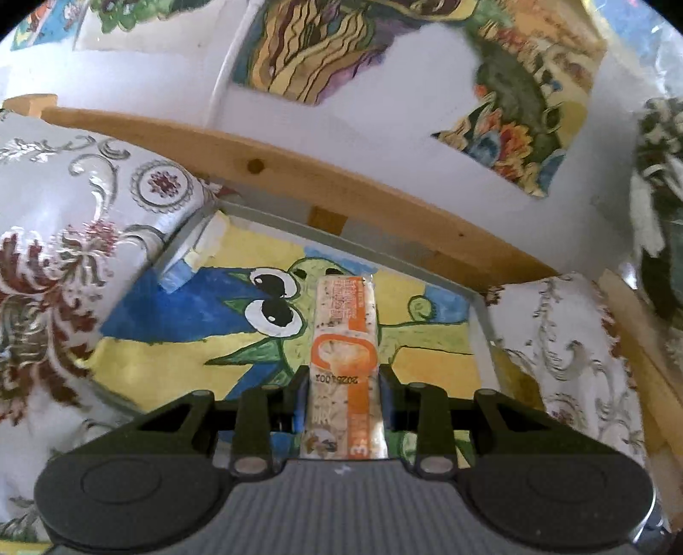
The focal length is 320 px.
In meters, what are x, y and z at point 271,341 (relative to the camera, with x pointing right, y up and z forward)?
(-0.064, -0.039, 0.270)

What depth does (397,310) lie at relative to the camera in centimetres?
35.5

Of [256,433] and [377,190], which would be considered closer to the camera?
[256,433]

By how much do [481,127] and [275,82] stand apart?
30.0 cm

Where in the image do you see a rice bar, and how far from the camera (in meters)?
(344,363), 0.138 meters

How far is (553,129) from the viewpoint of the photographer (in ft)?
1.257

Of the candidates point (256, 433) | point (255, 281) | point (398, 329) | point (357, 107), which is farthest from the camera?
point (357, 107)

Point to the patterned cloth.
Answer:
(64, 265)

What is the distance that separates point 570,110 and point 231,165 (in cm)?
53.8

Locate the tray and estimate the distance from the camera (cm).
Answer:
(480, 325), 36.4 cm

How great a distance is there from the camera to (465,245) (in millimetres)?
419

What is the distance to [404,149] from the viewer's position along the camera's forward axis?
40.7 centimetres

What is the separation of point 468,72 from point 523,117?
11.4cm

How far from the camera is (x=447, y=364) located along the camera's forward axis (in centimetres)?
32.4

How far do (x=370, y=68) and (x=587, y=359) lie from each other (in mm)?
459

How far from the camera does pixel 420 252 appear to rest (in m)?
0.424

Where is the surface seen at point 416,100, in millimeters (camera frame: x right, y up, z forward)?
(99, 269, 368)

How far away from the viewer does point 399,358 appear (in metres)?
0.308

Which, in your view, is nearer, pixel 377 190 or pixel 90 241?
pixel 90 241

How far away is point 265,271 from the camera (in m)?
0.323
